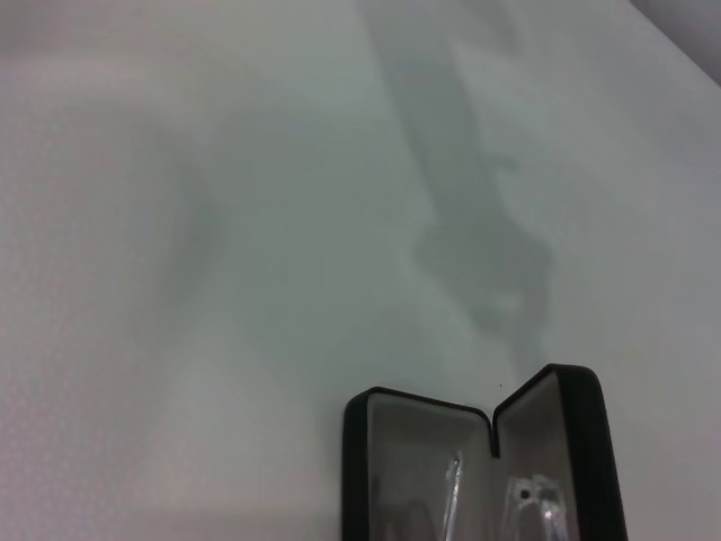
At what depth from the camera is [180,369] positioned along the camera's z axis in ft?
0.79

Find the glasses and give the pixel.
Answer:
(453,491)

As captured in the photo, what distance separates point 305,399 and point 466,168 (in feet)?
0.59

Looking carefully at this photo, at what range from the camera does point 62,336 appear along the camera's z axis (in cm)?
22.2

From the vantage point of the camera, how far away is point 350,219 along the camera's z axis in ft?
1.03

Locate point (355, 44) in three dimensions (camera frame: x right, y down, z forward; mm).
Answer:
(-7, -123, 371)

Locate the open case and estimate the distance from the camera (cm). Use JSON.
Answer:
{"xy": [389, 452], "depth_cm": 26.0}

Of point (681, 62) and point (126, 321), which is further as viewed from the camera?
point (681, 62)

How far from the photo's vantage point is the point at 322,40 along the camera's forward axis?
14.03 inches

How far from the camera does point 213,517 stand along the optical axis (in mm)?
226

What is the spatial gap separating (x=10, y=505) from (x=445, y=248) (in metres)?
0.22

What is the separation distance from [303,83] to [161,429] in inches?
7.22

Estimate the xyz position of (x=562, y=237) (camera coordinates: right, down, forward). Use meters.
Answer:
(0.116, -0.021, 0.409)

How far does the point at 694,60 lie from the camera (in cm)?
65.3

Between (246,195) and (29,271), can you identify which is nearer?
(29,271)

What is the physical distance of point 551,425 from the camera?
239mm

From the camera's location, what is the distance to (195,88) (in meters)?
0.29

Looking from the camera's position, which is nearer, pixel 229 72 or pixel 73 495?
pixel 73 495

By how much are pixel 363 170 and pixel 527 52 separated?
0.21 metres
